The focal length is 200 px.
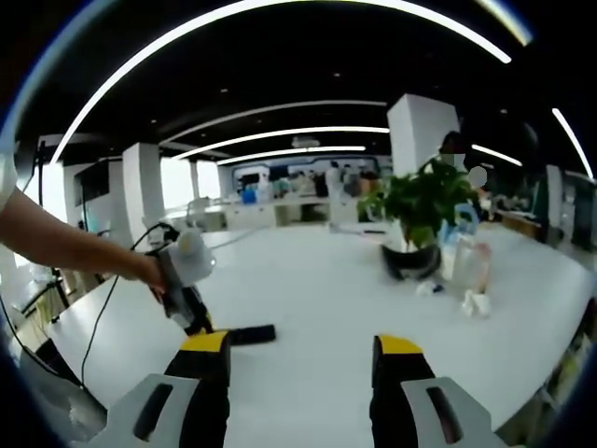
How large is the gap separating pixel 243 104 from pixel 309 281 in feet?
12.61

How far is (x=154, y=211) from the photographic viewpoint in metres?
3.66

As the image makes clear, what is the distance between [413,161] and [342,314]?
9.997 feet

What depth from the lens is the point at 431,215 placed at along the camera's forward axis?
1.406 ft

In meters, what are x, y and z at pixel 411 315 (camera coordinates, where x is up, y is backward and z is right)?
(-0.147, -0.330, 0.224)

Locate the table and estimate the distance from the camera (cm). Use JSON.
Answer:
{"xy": [316, 280], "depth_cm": 52.5}

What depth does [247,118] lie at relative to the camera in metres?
3.74

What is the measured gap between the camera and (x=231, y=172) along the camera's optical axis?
5503 mm

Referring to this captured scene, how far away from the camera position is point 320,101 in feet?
10.41

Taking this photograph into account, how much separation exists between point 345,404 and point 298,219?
499.2 cm

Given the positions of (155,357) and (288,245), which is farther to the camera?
(288,245)

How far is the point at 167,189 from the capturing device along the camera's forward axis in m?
4.44

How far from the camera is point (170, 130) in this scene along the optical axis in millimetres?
3177

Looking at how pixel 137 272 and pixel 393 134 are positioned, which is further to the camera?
pixel 393 134

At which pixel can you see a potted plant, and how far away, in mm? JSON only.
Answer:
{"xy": [415, 210], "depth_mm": 457}

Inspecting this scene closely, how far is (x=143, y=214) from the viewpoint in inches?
129.11

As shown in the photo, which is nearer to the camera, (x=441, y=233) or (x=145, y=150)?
(x=441, y=233)

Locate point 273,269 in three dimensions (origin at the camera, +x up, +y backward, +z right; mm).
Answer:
(-87, -616, -82)

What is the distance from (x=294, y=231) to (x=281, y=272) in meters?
0.52
